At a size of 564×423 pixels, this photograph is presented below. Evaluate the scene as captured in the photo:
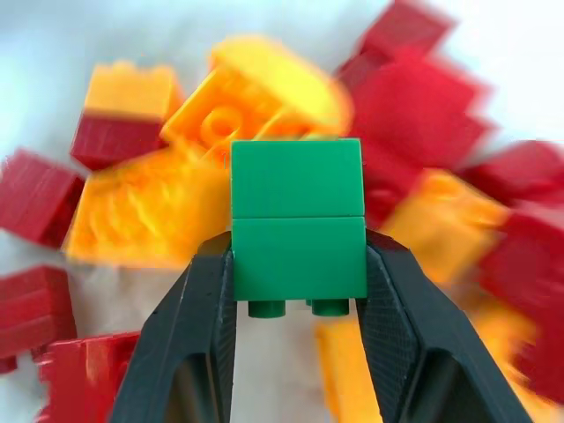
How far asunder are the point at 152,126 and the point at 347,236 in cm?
8.0

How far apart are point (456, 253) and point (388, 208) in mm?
26

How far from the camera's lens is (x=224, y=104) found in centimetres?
12.1

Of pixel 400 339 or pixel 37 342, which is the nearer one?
pixel 400 339

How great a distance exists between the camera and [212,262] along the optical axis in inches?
3.03

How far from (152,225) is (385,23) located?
4.83 inches

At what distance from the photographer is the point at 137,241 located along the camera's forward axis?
0.354 ft

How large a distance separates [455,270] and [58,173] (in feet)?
0.48

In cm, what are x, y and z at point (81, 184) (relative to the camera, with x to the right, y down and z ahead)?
(-7.6, -1.0, 13.4)

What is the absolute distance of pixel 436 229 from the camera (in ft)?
0.37

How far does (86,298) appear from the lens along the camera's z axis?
0.432 feet

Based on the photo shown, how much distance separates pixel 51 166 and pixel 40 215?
0.02m

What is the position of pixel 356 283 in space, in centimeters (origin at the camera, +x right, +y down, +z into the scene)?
(1.9, 1.7, 8.3)

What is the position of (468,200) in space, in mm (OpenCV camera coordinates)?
(65, -4, 117)

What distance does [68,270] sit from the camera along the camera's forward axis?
0.13 metres

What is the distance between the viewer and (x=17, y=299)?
11.9 centimetres

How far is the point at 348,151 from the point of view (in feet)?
0.29

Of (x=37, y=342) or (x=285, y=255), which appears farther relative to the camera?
(x=37, y=342)

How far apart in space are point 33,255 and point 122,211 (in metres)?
0.05

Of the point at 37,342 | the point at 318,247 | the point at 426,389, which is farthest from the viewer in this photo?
the point at 37,342

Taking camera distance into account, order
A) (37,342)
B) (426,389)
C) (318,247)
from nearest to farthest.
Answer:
(426,389), (318,247), (37,342)

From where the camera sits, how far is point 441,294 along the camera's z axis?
6.6 centimetres

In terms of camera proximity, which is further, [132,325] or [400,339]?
[132,325]
